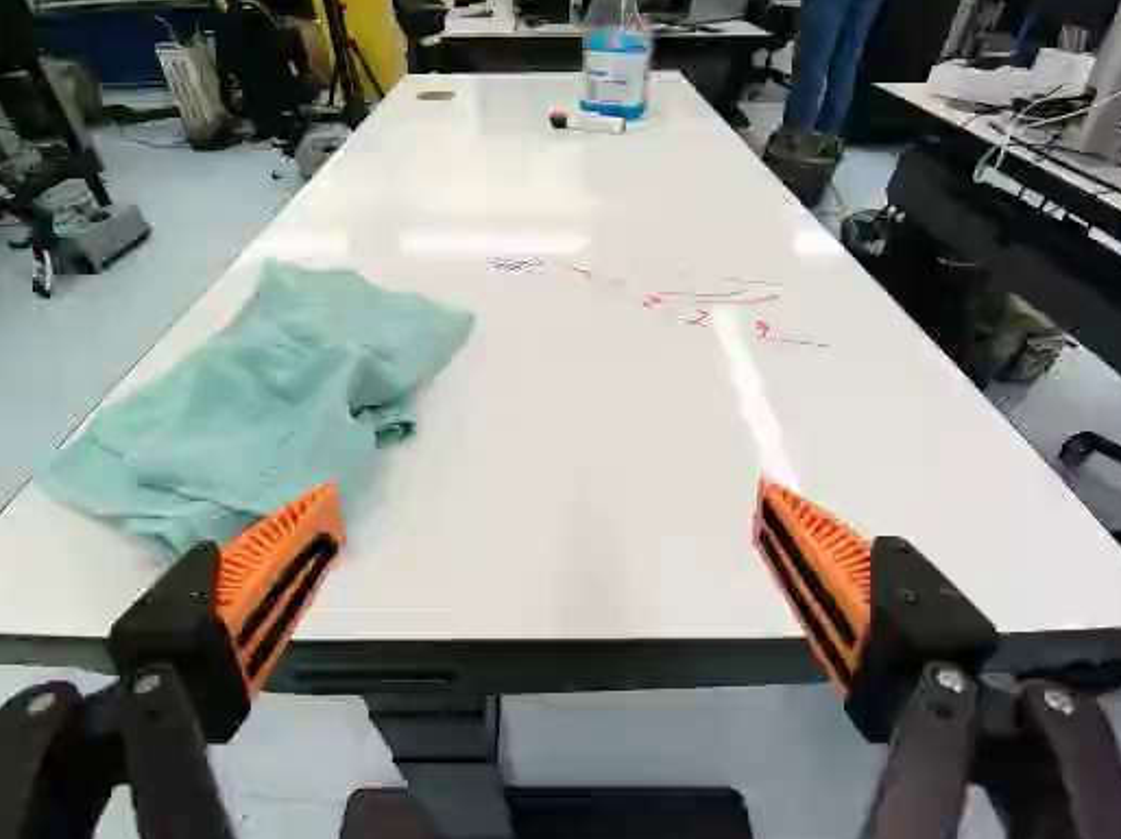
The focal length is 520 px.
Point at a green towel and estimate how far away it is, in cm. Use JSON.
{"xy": [286, 395], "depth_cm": 30.5}
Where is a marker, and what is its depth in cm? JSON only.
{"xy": [587, 125], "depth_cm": 81.5}
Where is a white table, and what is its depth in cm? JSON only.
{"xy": [544, 406], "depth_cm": 33.5}
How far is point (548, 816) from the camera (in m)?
0.74
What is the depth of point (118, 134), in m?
3.61
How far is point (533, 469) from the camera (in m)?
0.29
